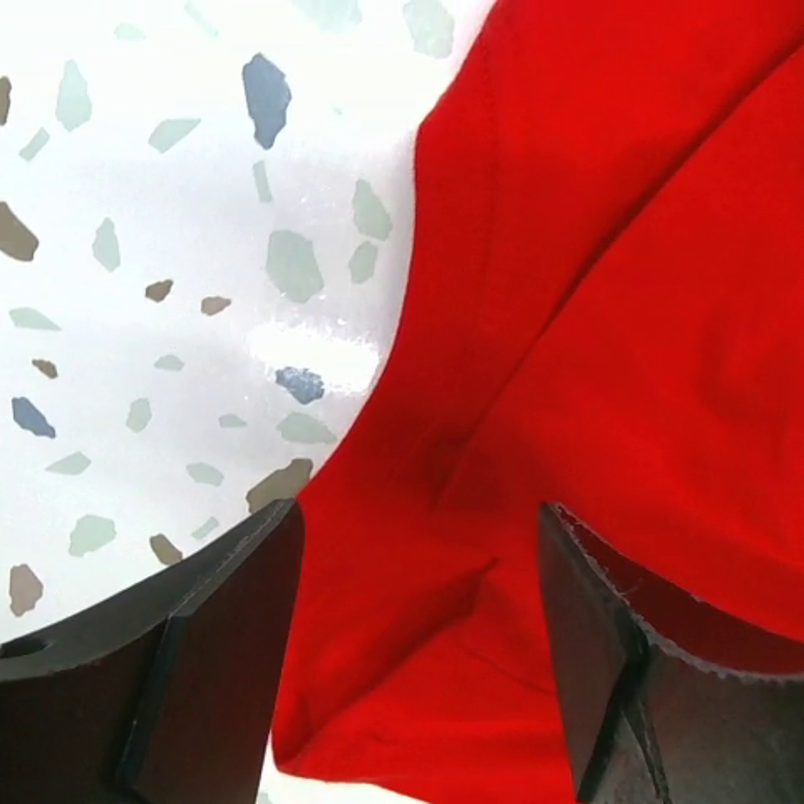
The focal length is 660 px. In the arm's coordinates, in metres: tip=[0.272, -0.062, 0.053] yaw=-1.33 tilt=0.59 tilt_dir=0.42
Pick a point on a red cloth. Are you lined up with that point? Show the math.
Red cloth: at (689, 322)
Where the gripper would land: (436, 463)
Error right in the picture: about 0.064 m
Error up in the picture: about 0.040 m
Picture right, in the arm's axes = (cos(yaw), sin(yaw)) = (cos(-1.33), sin(-1.33)) = (0.238, -0.971)
Picture up, in the arm's axes = (-sin(yaw), cos(yaw)) = (0.971, 0.238)
Move = error right * picture right + error up * picture up = 0.064 * (0.238, -0.971) + 0.040 * (0.971, 0.238) = (0.054, -0.053) m
New position = tip + move = (0.272, -0.062) + (0.054, -0.053) = (0.326, -0.115) m
Distance to move = sqrt(0.054^2 + (-0.053)^2) = 0.076 m
Lined up (within 0.02 m)? 0.076 >= 0.02, so no
